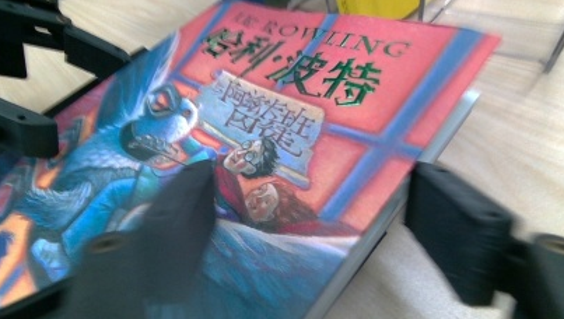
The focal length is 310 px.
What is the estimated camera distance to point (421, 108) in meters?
0.105

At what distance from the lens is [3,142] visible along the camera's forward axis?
0.437 feet

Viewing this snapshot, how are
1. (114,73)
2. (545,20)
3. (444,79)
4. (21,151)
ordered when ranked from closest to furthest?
(444,79)
(21,151)
(114,73)
(545,20)

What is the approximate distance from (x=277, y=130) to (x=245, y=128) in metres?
0.015

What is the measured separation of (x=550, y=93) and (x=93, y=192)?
0.244 meters

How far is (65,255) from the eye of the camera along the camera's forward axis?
3.73 inches

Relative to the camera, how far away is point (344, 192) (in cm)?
9.6

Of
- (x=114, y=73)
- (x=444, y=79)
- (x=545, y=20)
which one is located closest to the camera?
(x=444, y=79)

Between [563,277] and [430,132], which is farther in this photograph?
[430,132]

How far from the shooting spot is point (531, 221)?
0.137 meters

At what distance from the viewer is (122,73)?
175 millimetres

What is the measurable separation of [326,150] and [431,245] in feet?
0.146

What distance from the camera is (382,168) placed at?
3.43 inches

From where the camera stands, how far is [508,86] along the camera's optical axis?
183mm

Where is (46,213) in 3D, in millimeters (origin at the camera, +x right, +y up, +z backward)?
(-96, -22, -124)

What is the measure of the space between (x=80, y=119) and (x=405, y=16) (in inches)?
9.05

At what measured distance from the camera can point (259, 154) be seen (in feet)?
0.377

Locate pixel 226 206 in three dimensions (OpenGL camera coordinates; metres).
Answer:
(-0.017, -0.014, -0.092)

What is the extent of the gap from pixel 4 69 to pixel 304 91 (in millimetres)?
194

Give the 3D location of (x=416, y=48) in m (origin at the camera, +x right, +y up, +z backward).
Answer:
(0.054, 0.045, -0.122)

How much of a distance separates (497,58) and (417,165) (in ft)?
0.547

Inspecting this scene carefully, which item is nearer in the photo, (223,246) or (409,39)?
(223,246)

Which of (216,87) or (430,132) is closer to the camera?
(430,132)
